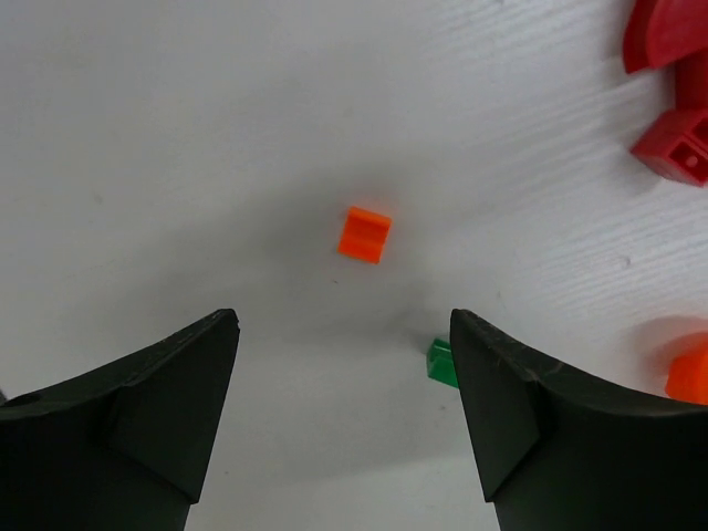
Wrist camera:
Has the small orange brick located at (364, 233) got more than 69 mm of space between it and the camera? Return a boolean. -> True
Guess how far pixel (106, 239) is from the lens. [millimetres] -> 176 mm
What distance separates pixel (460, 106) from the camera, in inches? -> 5.7 in
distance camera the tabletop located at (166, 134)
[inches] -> 6.2 in
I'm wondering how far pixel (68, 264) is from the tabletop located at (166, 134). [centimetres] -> 7.5 cm
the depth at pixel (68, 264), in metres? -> 0.182 m
